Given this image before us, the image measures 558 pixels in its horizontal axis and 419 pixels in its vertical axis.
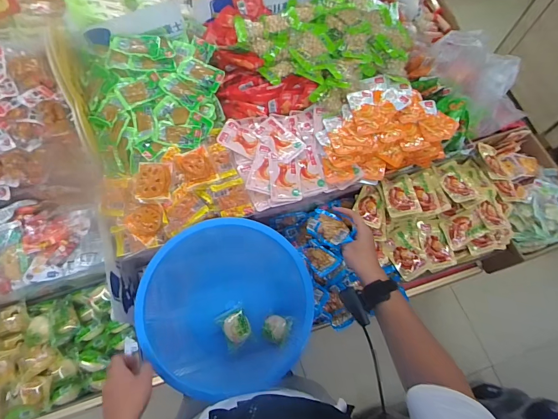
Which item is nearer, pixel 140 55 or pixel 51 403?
pixel 51 403

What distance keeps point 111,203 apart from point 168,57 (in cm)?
38.8

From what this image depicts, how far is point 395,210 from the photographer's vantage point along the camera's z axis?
811mm

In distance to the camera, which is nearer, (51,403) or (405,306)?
(405,306)

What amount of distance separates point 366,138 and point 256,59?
326 mm

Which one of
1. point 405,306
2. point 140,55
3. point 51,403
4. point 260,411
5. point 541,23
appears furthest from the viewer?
point 541,23

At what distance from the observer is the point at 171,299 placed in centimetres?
78.6

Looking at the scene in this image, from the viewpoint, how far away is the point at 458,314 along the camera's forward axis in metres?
1.515

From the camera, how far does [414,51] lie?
91.6 centimetres

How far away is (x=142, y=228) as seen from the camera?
75.0 cm

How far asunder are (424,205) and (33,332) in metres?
0.911

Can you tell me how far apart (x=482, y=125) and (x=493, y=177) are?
18.5 cm

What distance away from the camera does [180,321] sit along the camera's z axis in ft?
2.563

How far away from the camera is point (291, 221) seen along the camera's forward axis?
88.1cm

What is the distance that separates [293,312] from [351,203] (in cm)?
29.5

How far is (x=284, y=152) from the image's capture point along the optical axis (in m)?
0.826

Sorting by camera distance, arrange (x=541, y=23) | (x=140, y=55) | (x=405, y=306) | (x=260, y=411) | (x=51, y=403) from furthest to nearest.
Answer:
(x=541, y=23)
(x=140, y=55)
(x=51, y=403)
(x=405, y=306)
(x=260, y=411)

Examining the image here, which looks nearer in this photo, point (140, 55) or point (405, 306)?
point (405, 306)

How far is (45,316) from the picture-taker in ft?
2.446

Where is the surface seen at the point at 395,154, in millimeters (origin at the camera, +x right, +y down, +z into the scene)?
(277, -130, 823)

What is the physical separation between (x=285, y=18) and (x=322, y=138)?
1.032 ft

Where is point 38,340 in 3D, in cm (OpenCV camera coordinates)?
(-51.4, 28.0, 74.0)

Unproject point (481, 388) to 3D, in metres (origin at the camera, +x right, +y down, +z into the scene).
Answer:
(0.785, 0.693, 1.342)
